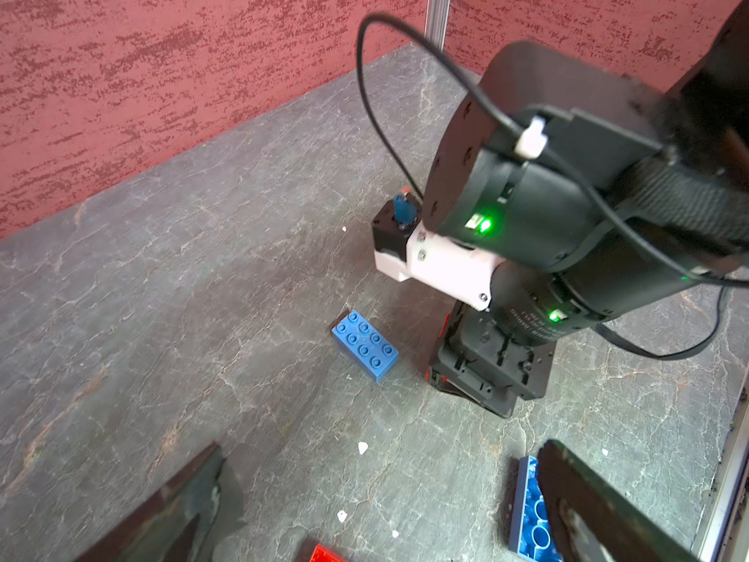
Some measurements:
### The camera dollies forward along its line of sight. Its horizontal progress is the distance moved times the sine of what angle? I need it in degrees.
33

